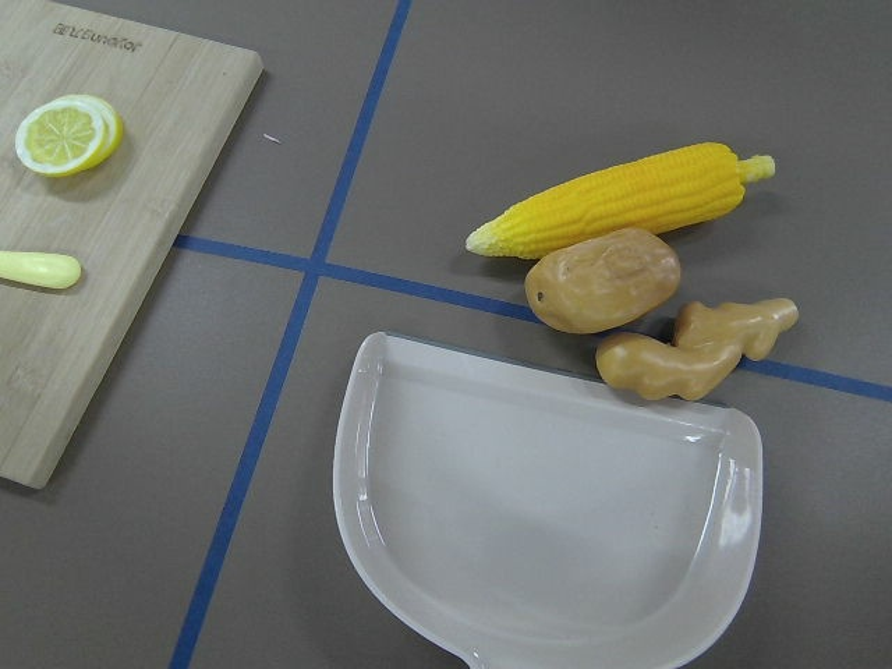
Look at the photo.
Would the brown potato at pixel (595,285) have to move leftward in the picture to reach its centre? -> yes
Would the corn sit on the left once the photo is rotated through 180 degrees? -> yes
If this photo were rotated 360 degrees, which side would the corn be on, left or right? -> right
